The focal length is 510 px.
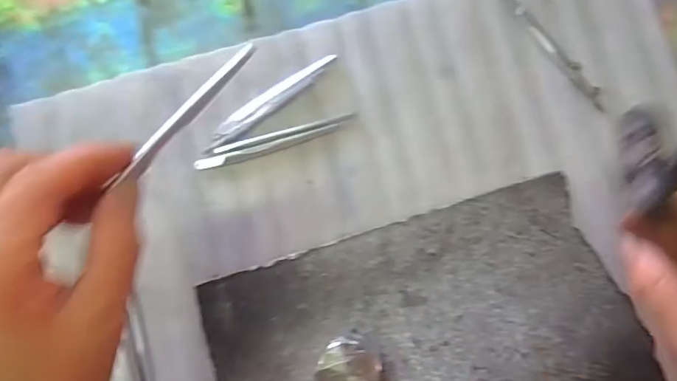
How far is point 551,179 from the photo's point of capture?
298mm

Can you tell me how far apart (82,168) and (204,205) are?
0.159m

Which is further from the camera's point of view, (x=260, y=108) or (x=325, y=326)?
(x=260, y=108)

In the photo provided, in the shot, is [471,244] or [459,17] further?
[459,17]

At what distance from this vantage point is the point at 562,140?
0.353m

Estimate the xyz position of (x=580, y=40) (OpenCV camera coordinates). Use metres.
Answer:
(0.173, -0.107, 0.364)

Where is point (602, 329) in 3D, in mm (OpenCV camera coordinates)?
(148, 78, 287)

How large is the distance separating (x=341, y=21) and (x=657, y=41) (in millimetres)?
222

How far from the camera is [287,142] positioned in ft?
1.198

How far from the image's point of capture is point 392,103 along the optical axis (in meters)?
0.361

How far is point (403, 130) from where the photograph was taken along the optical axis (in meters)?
0.359

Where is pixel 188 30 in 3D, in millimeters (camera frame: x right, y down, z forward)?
(-112, -120, 382)

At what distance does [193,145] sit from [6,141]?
14.0cm

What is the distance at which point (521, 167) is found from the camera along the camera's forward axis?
13.86 inches

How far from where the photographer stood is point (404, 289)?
0.971ft

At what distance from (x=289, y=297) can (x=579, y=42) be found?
270mm

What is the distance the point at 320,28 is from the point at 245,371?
237 mm

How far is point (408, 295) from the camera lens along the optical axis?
0.969 ft

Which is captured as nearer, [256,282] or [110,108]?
[256,282]

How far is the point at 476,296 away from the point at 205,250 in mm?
186

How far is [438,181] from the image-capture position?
353 millimetres
